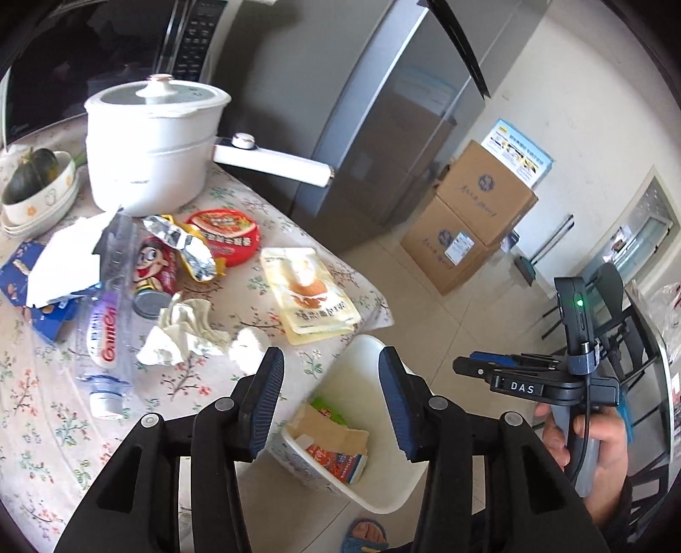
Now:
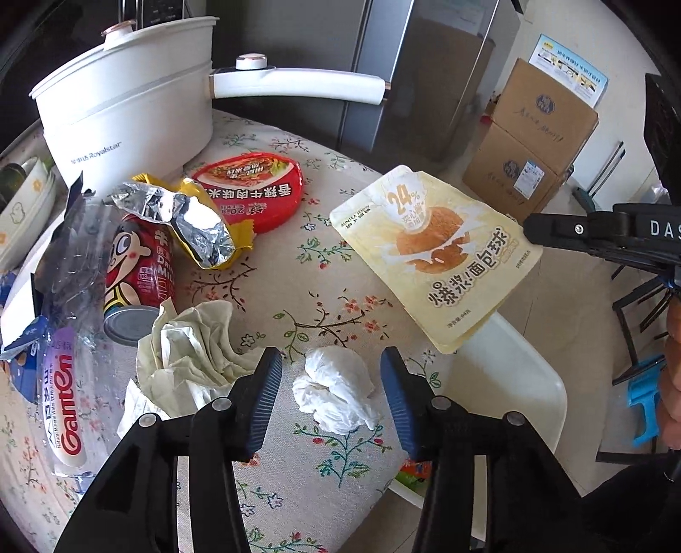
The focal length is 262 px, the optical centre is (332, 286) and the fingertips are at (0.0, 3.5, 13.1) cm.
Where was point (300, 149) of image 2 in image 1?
[262, 211]
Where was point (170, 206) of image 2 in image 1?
[183, 241]
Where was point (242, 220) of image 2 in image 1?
[218, 256]
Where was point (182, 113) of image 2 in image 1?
[190, 170]
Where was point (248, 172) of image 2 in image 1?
[225, 223]
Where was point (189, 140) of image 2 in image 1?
[189, 188]
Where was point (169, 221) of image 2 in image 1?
[180, 249]
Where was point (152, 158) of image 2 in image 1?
[165, 197]
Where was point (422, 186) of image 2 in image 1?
[315, 266]
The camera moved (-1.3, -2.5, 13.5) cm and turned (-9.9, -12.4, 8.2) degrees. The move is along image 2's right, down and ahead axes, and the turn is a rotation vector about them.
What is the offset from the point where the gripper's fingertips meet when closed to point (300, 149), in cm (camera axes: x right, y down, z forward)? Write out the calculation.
In image 1: (262, 211)
Lens distortion: too large to triangulate
Depth ~ 29.0 cm
Right of the camera ~ -4.0 cm
Down from the camera ~ -17.0 cm
Offset = (right, down, depth) - fingertips = (-4.0, -17.0, 29.0) - (0.0, 3.5, 13.1) = (-4.0, -20.5, 15.9) cm
Between the fingers? no
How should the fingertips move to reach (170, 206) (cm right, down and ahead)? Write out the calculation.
In image 1: (183, 241)
Lens distortion: large, but it has little effect on this depth
Without the rotation = (183, 241) rotated by (9.9, 12.4, -8.2) degrees = (239, 216)
Shift in x = 239 - 170 = 69 px
Pixels from centre = 239 - 332 = -93 px
Depth = (focal length * move right - pixels from centre * move ahead) / shift = (262 * (-1.3) - (-93) * 13.5) / 69 = (-340.6 - (-1255.5)) / 69 = 914.9 / 69 = 13.3 cm
Right of the camera ~ -10.0 cm
Down from the camera ~ -4.9 cm
Offset = (right, down, depth) - fingertips = (-10.0, -4.9, 13.3) - (0.0, 3.5, 13.1) = (-10.0, -8.4, 0.2) cm
Between the fingers? no
